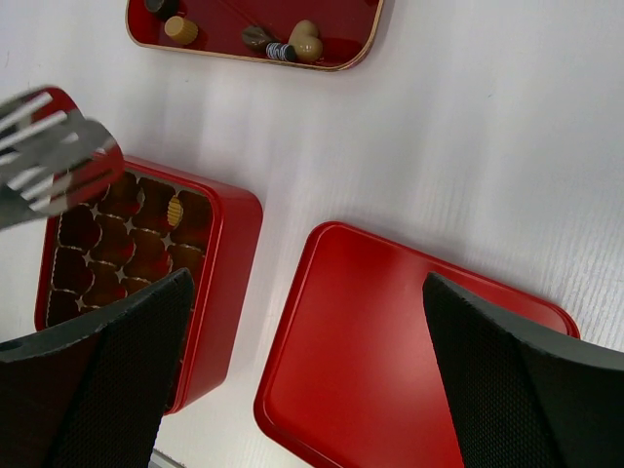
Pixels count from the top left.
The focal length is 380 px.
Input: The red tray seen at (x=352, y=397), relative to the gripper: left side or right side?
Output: Right, that's it.
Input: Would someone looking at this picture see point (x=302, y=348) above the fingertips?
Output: No.
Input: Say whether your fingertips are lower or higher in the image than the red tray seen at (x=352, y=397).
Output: In the image, the fingertips appear higher than the red tray seen at (x=352, y=397).
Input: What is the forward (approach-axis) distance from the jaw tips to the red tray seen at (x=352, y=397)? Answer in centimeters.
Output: Estimated 0.8 cm.
